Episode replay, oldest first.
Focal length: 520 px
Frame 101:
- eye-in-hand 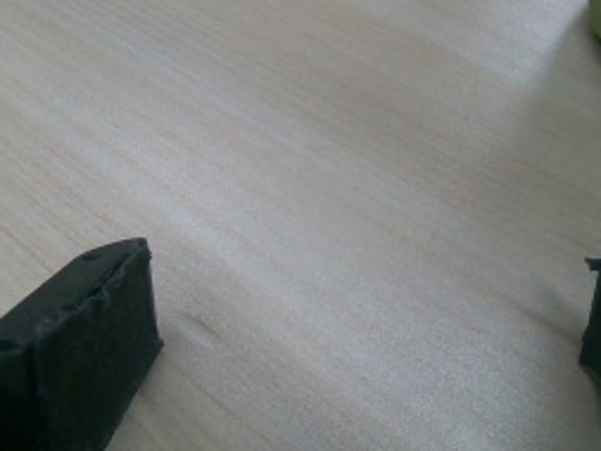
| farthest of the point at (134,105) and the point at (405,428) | The point at (134,105). |
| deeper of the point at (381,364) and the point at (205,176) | The point at (205,176). |
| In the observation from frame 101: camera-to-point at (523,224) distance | 11.2 cm. |
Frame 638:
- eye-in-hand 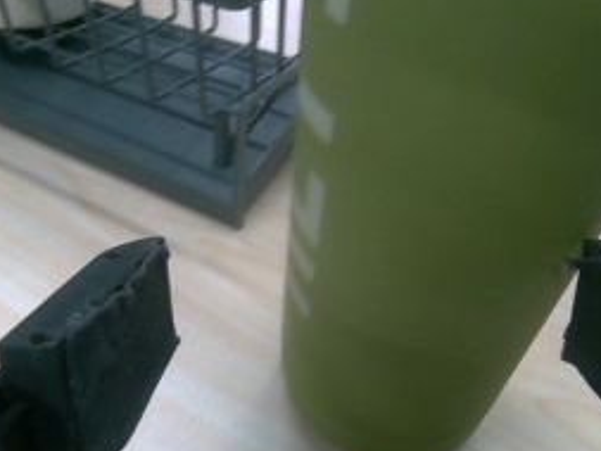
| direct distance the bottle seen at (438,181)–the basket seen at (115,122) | 20.5 cm. |
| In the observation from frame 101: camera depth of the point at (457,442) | 9.2 cm. |
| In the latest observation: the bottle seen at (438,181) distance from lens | 9.1 cm. |
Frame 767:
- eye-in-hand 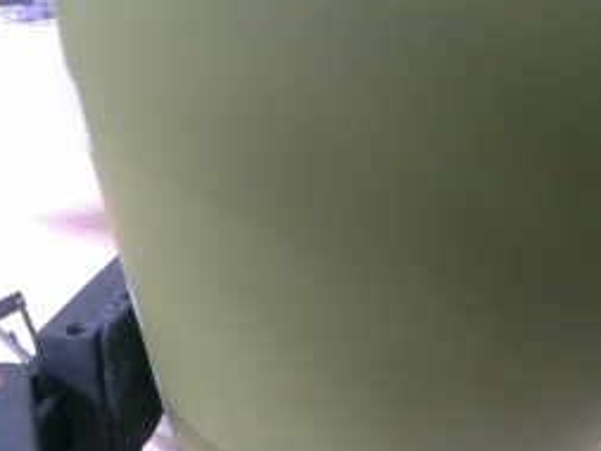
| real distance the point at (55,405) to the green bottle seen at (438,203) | 5.8 cm. |
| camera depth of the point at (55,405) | 6.9 cm. |
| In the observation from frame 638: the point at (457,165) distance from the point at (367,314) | 4.4 cm. |
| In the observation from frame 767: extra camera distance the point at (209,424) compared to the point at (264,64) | 3.0 cm. |
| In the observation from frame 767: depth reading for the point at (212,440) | 7.0 cm. |
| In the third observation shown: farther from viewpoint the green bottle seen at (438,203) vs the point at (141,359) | The point at (141,359). |
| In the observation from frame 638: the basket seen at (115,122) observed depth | 25.5 cm. |
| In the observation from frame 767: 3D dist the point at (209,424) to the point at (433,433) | 2.9 cm. |
